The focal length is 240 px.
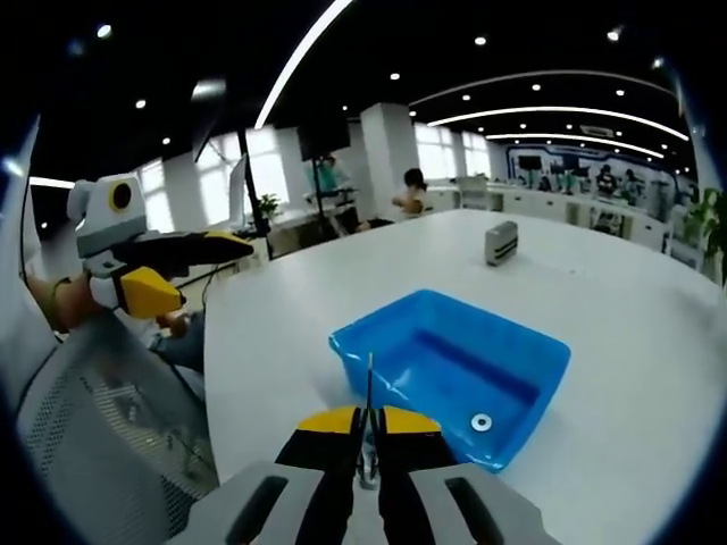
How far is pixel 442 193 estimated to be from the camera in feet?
9.832

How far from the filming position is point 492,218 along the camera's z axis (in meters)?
0.827

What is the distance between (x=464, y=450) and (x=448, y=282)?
0.315 meters

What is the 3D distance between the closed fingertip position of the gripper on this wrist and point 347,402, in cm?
8.1

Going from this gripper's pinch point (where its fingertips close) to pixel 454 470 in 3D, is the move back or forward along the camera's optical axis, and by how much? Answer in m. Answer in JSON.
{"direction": "back", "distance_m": 0.076}

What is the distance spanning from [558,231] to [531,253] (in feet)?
1.100

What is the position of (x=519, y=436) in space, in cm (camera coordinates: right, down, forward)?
(7.8, 7.4, 8.7)

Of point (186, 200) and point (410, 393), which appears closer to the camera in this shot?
point (410, 393)

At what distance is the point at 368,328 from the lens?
220 millimetres

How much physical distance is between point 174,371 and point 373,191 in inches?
178.91

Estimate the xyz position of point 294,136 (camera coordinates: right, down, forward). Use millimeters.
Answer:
(-1374, -2985, 3761)

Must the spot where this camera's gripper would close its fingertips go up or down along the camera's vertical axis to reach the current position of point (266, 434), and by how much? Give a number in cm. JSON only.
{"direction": "down", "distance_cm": 6.1}

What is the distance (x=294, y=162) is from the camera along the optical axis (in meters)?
3.941

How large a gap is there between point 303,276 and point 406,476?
1.606 ft

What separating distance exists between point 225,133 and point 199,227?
1801 mm

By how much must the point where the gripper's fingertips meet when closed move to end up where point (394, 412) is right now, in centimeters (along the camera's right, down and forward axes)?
(0.8, -1.0, -3.1)

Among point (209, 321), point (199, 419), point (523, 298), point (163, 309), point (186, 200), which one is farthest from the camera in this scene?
point (186, 200)

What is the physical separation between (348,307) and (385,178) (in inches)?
158.03

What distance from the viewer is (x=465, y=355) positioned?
214mm

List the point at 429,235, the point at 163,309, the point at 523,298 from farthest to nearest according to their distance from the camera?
1. the point at 429,235
2. the point at 523,298
3. the point at 163,309

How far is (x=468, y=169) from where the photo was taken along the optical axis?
529.1cm

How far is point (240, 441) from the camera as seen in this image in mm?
159

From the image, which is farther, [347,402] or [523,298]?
[523,298]

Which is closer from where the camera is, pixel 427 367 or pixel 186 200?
pixel 427 367

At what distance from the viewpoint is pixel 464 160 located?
5.172m

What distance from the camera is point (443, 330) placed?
238 mm

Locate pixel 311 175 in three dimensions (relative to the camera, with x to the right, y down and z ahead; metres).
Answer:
(-0.465, -0.995, 1.837)
